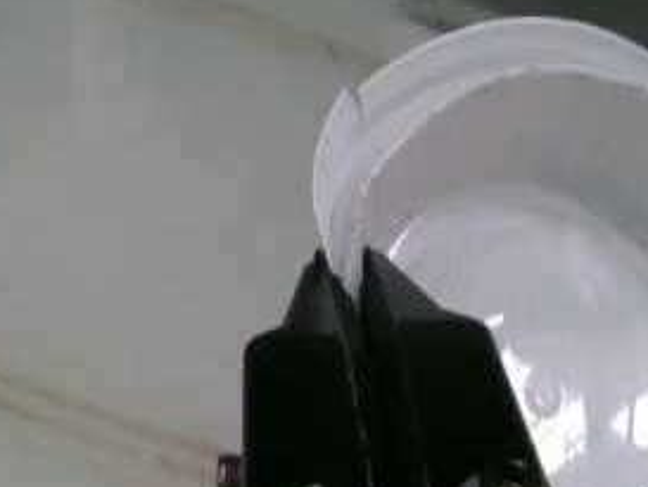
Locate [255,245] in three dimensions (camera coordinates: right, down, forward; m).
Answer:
(-0.034, 0.001, 0.374)

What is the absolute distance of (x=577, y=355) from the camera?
170 mm

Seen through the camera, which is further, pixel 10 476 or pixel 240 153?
pixel 240 153

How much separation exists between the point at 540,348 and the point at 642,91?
0.05 m

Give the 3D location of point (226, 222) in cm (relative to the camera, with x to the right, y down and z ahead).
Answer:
(-5.0, -0.8, 38.5)

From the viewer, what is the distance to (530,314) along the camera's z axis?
0.17 m

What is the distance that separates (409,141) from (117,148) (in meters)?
0.29

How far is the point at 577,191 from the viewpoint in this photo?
17.9 cm

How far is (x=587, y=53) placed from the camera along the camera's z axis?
0.576ft

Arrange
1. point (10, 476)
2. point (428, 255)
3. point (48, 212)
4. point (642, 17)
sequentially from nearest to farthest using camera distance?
point (428, 255) → point (10, 476) → point (48, 212) → point (642, 17)

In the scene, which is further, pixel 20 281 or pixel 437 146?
pixel 20 281

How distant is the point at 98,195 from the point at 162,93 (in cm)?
10.3

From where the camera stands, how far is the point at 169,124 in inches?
17.89

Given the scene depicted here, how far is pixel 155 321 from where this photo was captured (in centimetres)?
32.6

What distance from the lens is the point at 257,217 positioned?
393 mm

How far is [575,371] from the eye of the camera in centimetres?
16.8

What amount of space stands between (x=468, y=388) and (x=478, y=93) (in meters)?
0.08

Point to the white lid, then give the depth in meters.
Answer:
(608, 295), 0.175 meters
